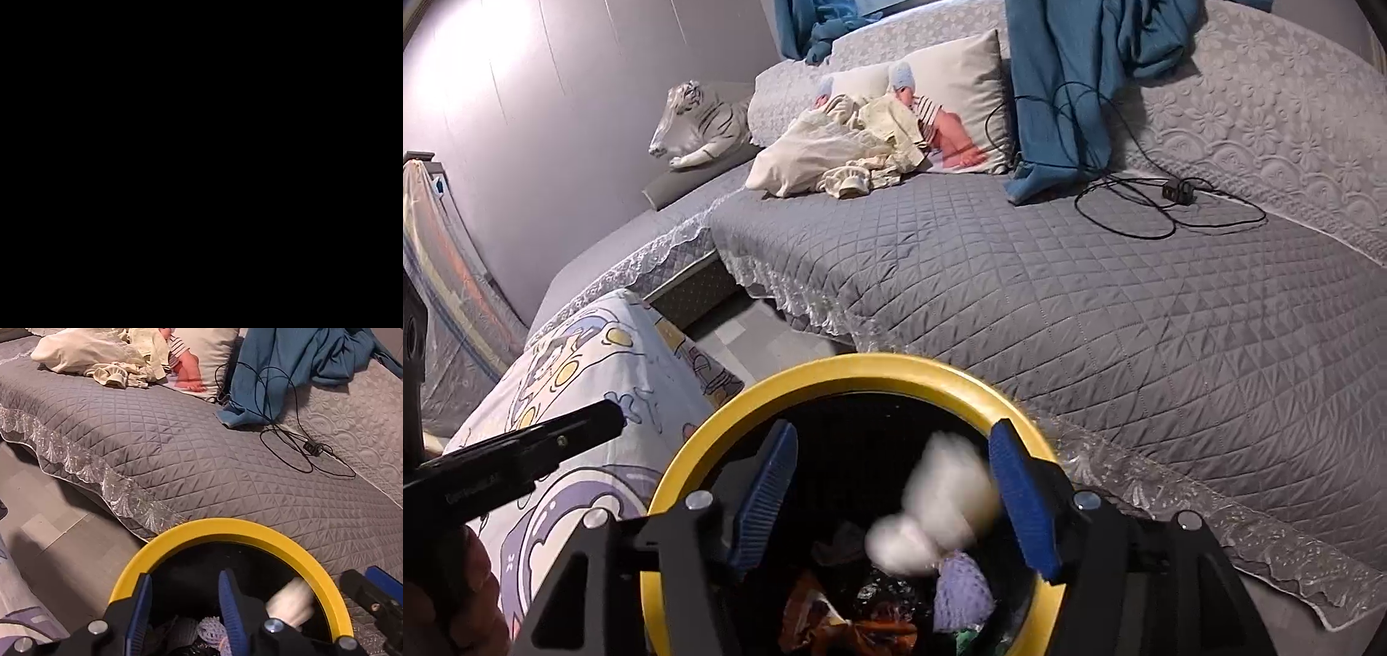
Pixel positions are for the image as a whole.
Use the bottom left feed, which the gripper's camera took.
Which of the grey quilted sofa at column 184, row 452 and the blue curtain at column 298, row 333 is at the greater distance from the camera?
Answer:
the blue curtain
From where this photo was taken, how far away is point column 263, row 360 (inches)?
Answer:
around 33.8 inches
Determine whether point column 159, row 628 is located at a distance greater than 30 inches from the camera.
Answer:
no
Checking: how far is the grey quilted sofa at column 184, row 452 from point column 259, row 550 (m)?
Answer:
around 0.337 meters
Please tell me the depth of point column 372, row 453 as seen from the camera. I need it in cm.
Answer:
around 84.1 centimeters
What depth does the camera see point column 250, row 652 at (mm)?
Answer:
around 71 millimeters
